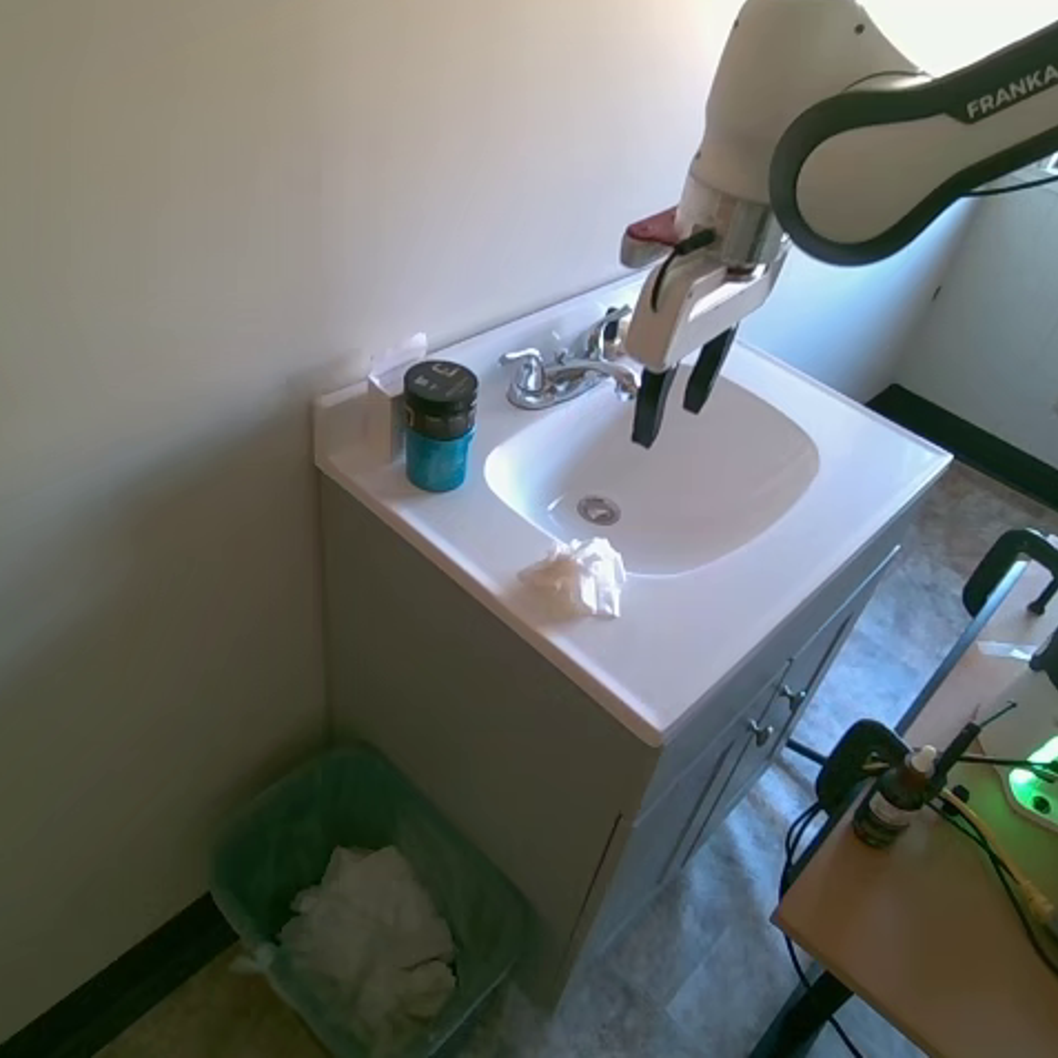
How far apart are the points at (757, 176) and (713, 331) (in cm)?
13.1
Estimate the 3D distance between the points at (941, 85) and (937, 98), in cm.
0.7
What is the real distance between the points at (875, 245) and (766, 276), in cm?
23.1
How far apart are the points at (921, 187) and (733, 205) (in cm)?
15.4
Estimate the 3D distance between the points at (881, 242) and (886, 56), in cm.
14.2
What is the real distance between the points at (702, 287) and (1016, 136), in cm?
22.0
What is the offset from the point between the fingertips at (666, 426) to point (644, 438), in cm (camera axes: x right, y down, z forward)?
-2.5, 1.4, -4.1
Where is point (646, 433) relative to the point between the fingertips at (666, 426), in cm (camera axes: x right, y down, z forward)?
-2.4, 1.1, -4.6
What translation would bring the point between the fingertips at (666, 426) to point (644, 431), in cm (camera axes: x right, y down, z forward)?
-2.6, 0.9, -4.5
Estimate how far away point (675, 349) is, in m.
0.656
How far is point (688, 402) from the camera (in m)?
0.810
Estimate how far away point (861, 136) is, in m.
0.488
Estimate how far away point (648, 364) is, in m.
0.650
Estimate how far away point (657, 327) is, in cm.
63.3
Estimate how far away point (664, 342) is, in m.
0.636
